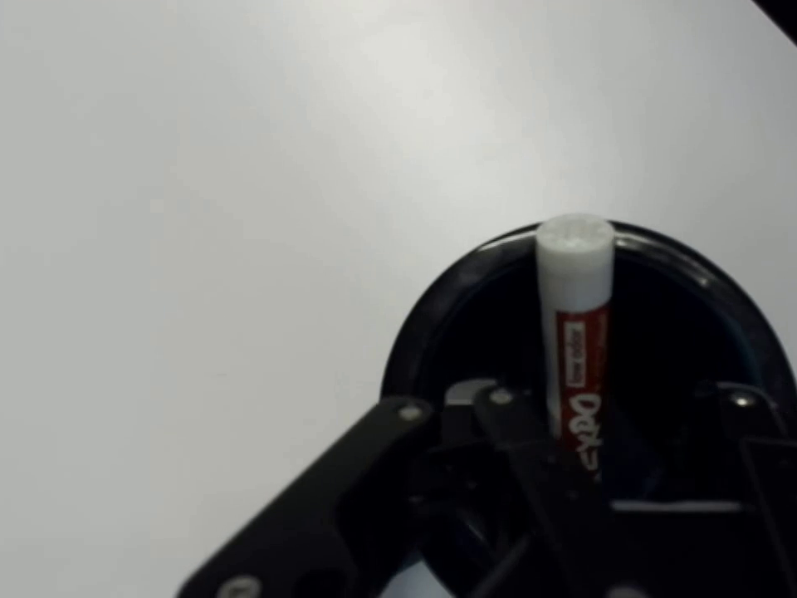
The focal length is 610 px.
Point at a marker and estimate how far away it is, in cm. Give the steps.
Location: (574, 235)
Edge pixels: (544, 345), (607, 347)
Apparent size = sqrt((607 - 544)^2 + (347 - 345)^2) = 63 px
Actual size: about 1.6 cm
Depth = focal length * actual size / apparent size = 610 * 1.6 / 63 = 15.5 cm
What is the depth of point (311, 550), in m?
0.09
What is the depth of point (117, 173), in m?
0.26
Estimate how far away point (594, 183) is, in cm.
25.6
